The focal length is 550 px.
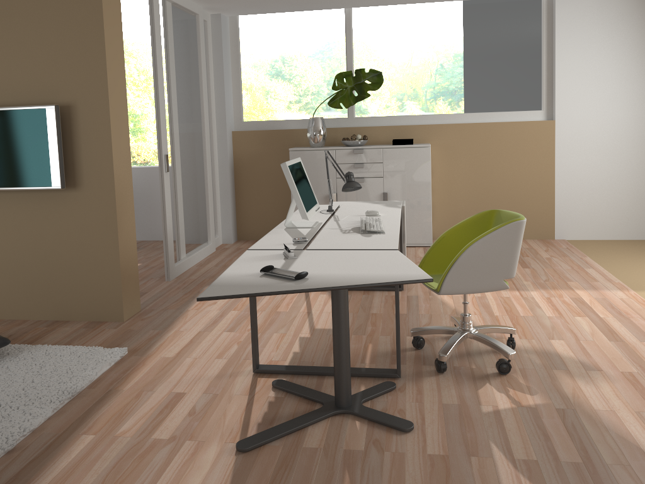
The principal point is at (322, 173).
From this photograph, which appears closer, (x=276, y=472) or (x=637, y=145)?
(x=276, y=472)

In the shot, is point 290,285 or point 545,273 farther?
point 545,273

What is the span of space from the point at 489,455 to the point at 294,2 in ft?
15.4

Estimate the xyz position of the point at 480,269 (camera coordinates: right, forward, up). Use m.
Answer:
(0.84, 2.95, -0.51)

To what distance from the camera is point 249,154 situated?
6.52 metres

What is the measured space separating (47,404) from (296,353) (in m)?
1.32

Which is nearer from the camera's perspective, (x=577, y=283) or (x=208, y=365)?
(x=208, y=365)

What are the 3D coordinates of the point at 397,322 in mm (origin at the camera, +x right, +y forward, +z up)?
(392, 2884, -775)

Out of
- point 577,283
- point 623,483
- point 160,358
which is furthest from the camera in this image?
point 577,283

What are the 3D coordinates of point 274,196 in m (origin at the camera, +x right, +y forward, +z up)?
(-0.57, 6.52, -0.28)

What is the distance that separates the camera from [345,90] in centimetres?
611

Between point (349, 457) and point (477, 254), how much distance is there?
48.5 inches

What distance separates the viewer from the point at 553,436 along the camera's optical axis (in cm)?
234

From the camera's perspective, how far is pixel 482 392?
274cm

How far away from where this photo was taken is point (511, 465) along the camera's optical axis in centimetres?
216

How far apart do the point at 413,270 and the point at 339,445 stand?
2.62 ft

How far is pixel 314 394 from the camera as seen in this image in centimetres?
274

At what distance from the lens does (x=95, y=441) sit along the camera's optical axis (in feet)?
7.96

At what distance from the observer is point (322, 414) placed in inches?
100

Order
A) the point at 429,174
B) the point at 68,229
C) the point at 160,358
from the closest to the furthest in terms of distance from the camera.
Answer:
the point at 160,358 → the point at 68,229 → the point at 429,174

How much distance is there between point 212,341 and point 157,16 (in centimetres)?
284

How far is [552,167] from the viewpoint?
6.02 meters

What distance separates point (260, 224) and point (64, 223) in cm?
287
